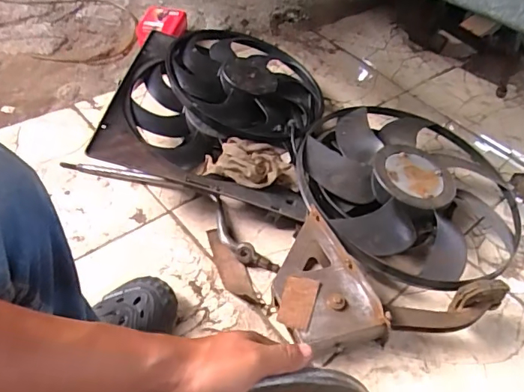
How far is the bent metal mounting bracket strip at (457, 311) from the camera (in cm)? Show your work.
Endpoints: (389, 321), (509, 289)
Actual span ≈ 20.3 cm
Span in the image = √((509 − 389)² + (321 − 289)²) = 124 px
Focal length ≈ 470 px
Depth = focal length × actual span ÷ span in the image = 470 × 20.3 ÷ 124 = 76.9 cm
